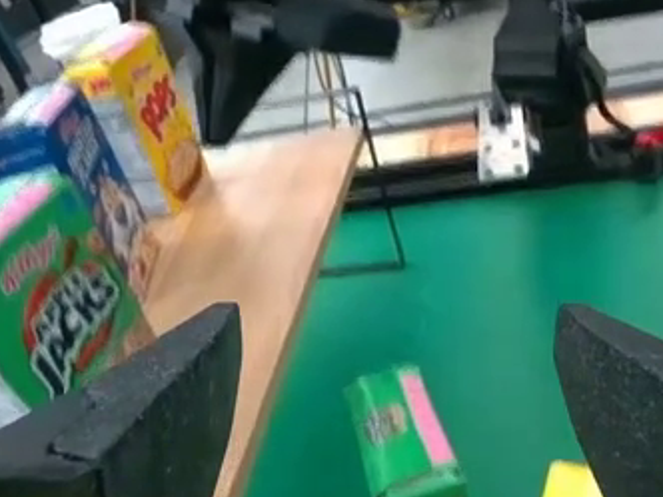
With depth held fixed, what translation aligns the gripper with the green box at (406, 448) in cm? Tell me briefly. 1.8 cm right and 13.7 cm down in the gripper's frame.
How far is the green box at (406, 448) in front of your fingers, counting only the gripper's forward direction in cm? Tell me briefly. Close to 13.6 cm.
